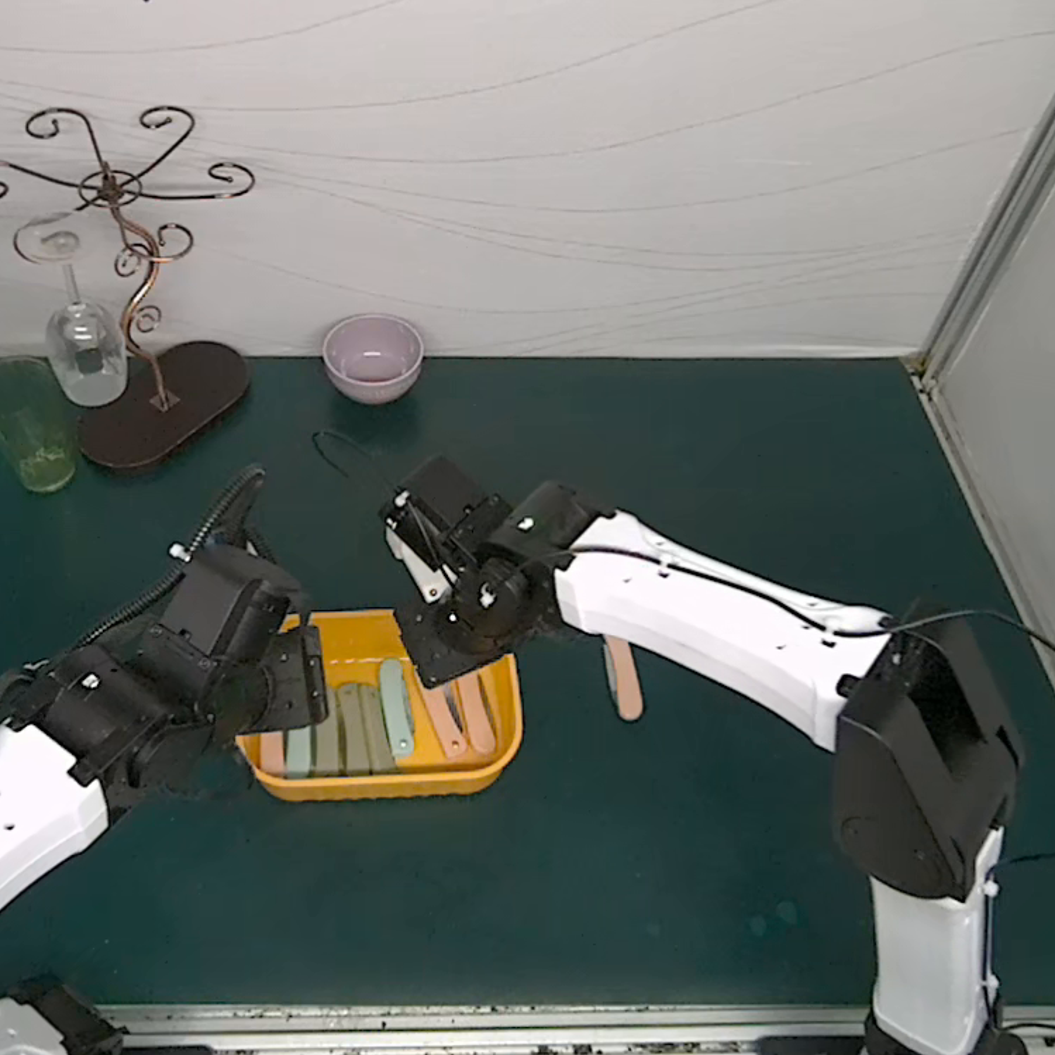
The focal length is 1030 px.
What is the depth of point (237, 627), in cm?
59.1
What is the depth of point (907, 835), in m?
0.50
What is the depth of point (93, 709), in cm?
53.2
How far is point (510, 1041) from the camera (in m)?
0.78
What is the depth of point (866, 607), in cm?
53.8
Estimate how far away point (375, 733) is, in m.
0.92
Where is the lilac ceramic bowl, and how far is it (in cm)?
(369, 361), 120.8 cm
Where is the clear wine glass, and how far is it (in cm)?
(99, 373), 94.3 cm
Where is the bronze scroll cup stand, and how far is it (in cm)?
(169, 407), 117.9 cm
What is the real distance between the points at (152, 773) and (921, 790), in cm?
37.4
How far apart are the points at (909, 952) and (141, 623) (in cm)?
48.3
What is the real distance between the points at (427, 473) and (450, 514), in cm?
3.4
